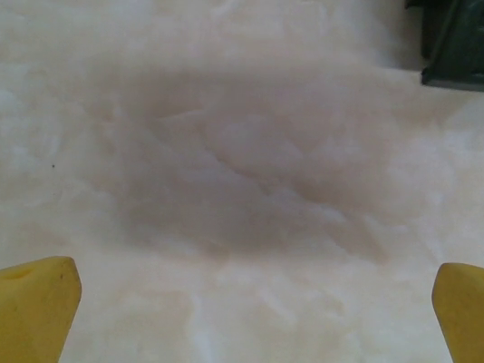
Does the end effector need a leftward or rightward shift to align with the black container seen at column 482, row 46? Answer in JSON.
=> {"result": "right"}
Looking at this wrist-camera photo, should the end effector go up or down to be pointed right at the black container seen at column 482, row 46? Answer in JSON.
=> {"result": "up"}
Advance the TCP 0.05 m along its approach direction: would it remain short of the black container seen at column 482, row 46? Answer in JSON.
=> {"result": true}
